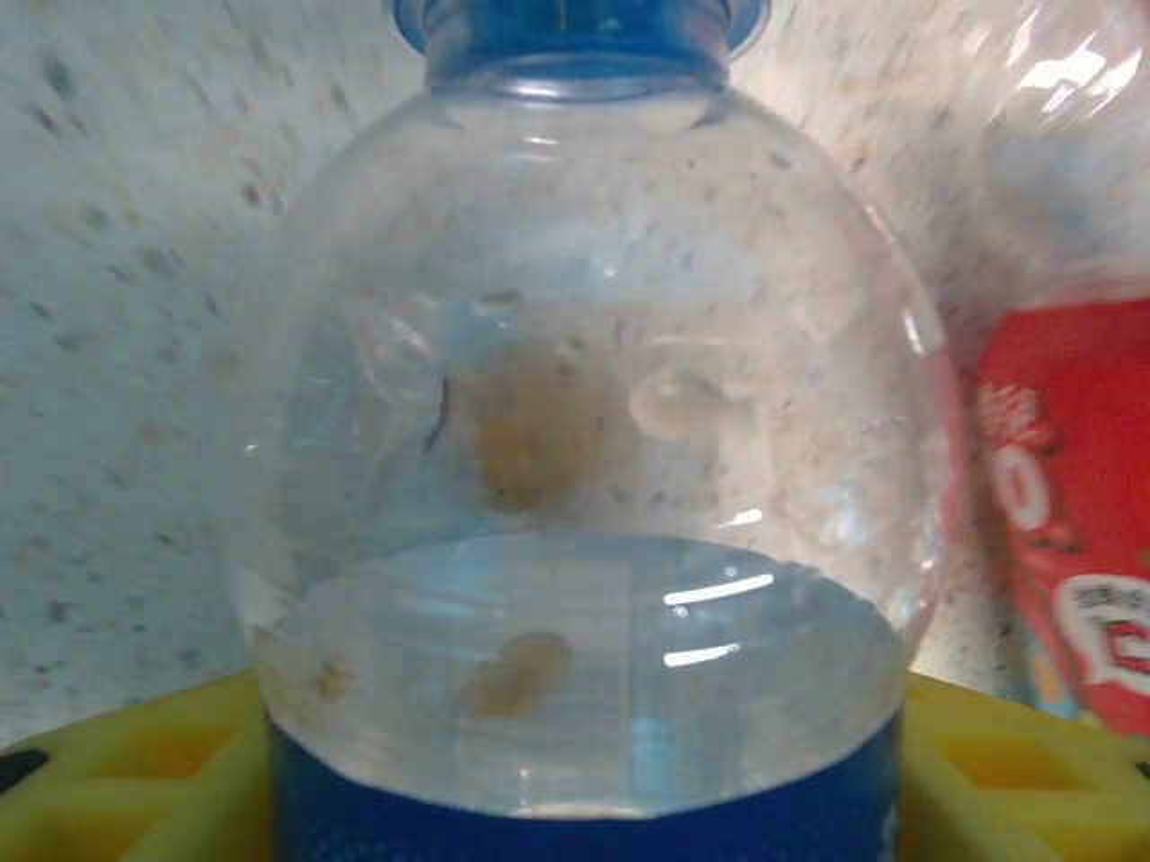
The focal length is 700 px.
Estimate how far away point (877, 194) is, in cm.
12.6
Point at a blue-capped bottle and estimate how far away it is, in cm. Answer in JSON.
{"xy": [588, 471], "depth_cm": 12.0}
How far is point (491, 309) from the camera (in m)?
0.12
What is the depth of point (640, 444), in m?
0.12
